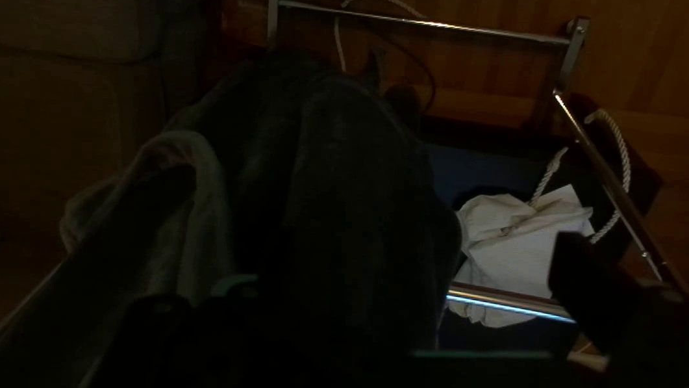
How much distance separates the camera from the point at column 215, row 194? approx. 33.4 cm
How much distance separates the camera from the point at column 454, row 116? approx. 137.7 cm
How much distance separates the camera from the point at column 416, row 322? approx. 24.7 cm
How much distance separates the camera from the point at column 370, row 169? approx. 29.4 cm
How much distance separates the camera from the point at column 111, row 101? approx. 98.8 cm
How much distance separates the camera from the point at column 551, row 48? approx. 125.3 cm
